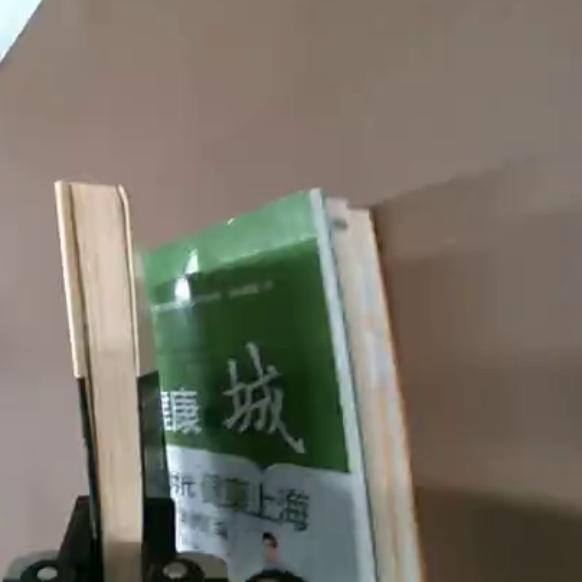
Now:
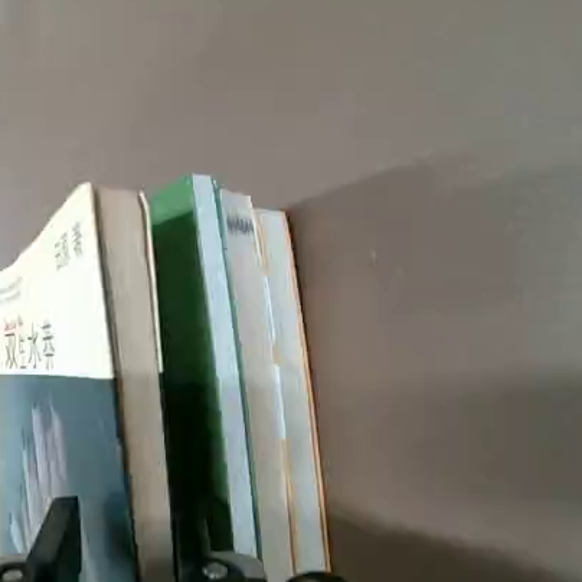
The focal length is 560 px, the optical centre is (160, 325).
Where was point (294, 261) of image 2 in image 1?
[378, 252]
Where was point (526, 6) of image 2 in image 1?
[570, 60]
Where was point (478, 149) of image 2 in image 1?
[532, 167]
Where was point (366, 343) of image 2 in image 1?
[441, 315]
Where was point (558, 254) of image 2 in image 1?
out of view
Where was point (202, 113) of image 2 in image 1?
[290, 128]
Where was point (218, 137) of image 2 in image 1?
[305, 149]
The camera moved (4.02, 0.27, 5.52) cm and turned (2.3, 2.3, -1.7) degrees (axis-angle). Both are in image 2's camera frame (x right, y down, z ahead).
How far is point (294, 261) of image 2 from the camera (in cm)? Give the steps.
Match in image 1: (378, 252)
Lens distortion: small
With the camera's turn undone = (378, 252) rotated by (-2.3, -2.3, 1.7) degrees = (353, 282)
Parallax in x = 353 − 294 = 59 px
Pixels from centre = 353 − 160 = 193 px
Depth = (focal length × move right − pixels from centre × move ahead) / parallax = (560 × 4.02 − 193 × 5.52) / 59 = (2251.2 − 1065.36) / 59 = 1185.84 / 59 = 20.1 cm
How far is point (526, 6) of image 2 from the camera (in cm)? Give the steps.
Match in image 1: (570, 60)
Lens distortion: small
With the camera's turn undone = (570, 60) rotated by (-2.3, -2.3, 1.7) degrees = (537, 105)
Parallax in y = 105 − 6 = 99 px
Pixels from centre = 105 − 325 = -220 px
Depth = (focal length × move down − pixels from centre × move ahead) / parallax = (560 × 0.27 − (-220) × 5.52) / 99 = (151.2 − (-1214.4)) / 99 = 1365.6 / 99 = 13.8 cm
